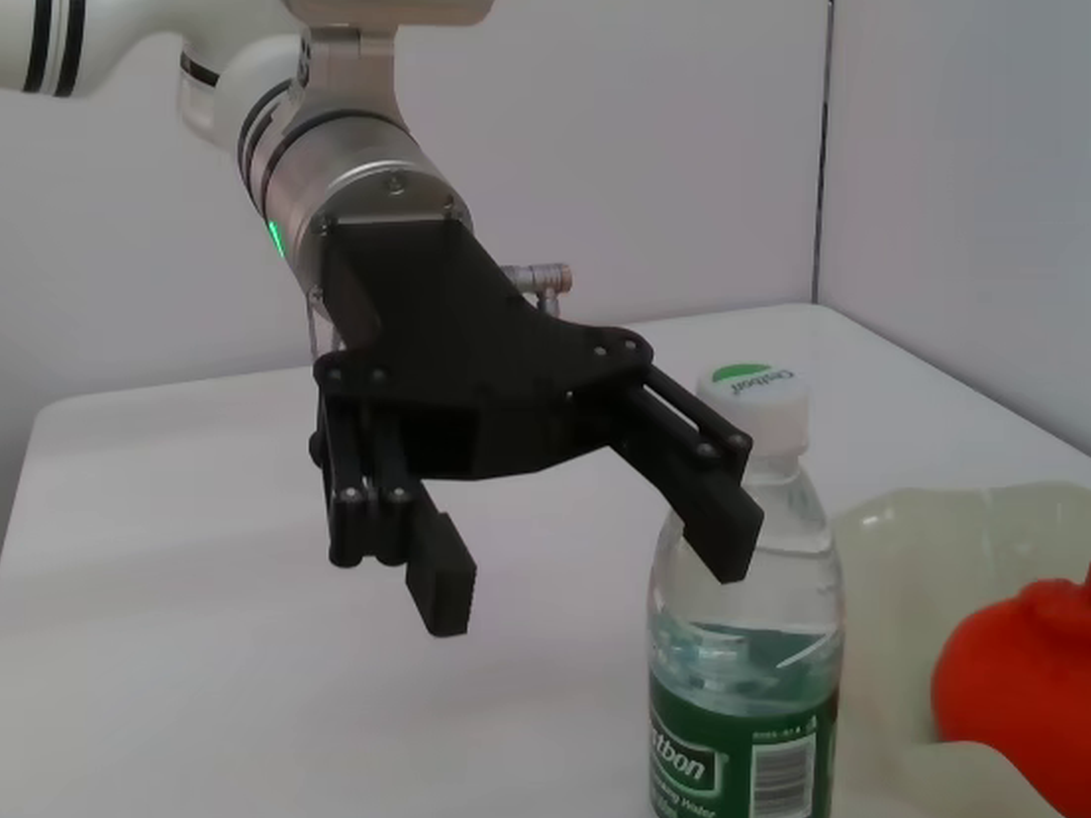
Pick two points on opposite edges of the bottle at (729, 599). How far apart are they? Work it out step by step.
True span ≈ 5.7 cm
Endpoints: (648, 599), (840, 599)
Span in the image = 840 - 648 = 192 px
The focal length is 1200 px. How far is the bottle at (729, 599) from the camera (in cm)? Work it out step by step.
Distance from the camera = focal length × true span / span in the image = 1200 × 5.7 / 192 = 35.6 cm
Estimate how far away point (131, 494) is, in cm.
69.8
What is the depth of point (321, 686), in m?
0.516
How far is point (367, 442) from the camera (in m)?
0.278
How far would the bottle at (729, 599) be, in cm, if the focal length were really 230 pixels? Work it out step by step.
Distance from the camera = focal length × true span / span in the image = 230 × 5.7 / 192 = 6.8 cm
